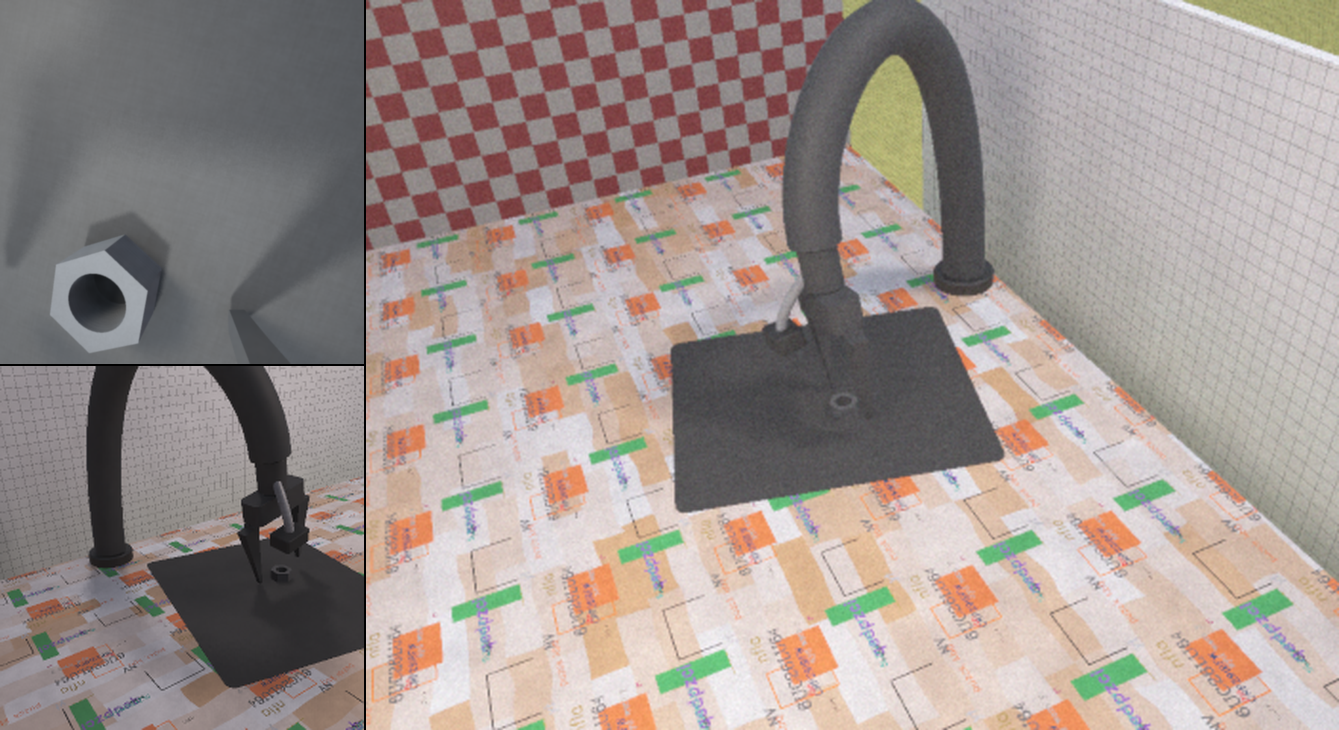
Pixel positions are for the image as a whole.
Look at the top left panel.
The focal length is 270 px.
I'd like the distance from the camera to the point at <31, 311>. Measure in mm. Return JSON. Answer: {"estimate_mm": 113}
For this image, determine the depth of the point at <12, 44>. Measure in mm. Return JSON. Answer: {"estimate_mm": 101}
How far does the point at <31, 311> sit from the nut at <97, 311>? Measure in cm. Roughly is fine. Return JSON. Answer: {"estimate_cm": 4}
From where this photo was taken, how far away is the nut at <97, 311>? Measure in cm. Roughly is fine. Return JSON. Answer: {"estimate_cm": 10}
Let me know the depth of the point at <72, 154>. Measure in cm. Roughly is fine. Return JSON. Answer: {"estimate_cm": 10}
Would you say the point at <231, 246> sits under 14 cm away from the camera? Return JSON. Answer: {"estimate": true}
